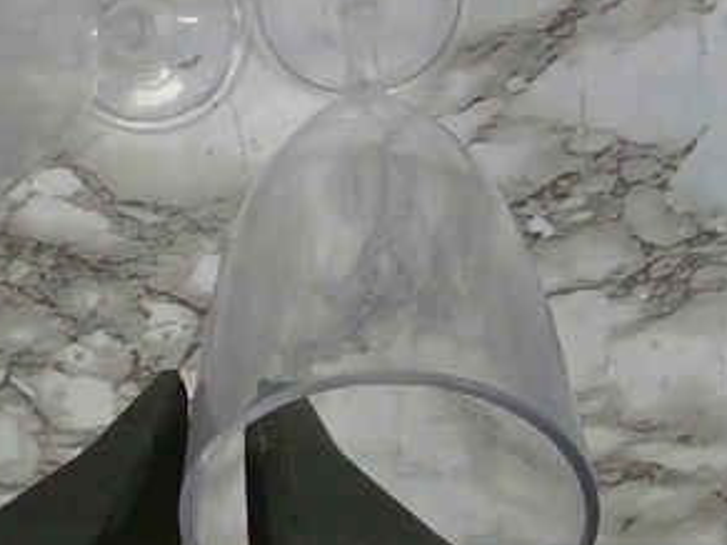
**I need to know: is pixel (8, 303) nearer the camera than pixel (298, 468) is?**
no

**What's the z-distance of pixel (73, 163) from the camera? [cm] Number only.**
32.7

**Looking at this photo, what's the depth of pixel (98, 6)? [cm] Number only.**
31.3

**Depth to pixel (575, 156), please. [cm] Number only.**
32.2

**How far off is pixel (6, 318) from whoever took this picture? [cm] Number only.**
34.3

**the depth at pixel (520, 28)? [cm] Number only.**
31.2

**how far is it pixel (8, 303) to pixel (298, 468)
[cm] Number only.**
27.0

